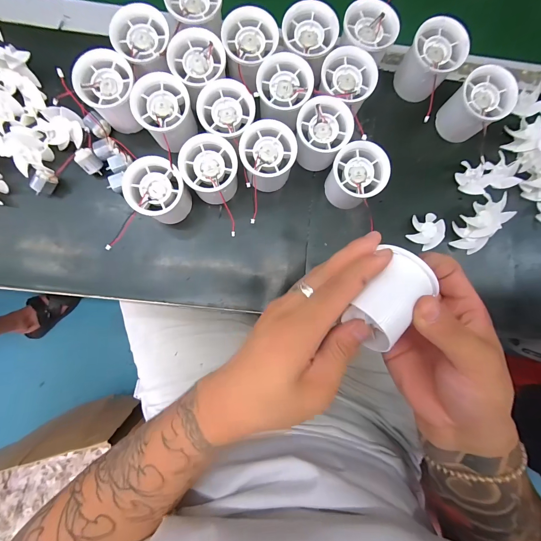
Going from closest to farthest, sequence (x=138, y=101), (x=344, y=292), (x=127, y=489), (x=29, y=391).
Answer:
(x=344, y=292) → (x=127, y=489) → (x=138, y=101) → (x=29, y=391)

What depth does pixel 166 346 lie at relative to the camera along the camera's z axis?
1.421 feet

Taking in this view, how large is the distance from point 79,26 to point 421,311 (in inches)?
18.57

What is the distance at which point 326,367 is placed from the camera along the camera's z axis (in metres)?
0.17

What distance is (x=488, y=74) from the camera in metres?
0.29

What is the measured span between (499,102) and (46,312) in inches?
50.20

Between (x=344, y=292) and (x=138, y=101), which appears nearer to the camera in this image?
(x=344, y=292)

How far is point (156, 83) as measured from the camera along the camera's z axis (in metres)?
0.28

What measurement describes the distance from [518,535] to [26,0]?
0.72m

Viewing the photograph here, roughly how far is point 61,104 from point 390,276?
0.36 meters

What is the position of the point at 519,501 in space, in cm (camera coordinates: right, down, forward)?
(19.7, 18.3, 21.0)

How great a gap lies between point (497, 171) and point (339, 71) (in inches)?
8.62

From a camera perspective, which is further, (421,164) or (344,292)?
(421,164)

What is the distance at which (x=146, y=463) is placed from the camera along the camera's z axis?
203 millimetres

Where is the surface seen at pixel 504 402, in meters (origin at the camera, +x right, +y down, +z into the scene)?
(0.153, 0.087, 0.177)

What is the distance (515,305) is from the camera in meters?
0.34

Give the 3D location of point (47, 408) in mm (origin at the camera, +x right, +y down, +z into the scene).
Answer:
(-1100, 683, 1328)

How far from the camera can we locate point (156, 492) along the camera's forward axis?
0.666ft

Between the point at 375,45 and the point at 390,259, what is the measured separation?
0.25 meters

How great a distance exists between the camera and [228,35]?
0.29 m

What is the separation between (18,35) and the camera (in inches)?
12.65

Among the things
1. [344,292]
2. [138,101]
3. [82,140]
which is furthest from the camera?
[82,140]

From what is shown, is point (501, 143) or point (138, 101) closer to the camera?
point (138, 101)
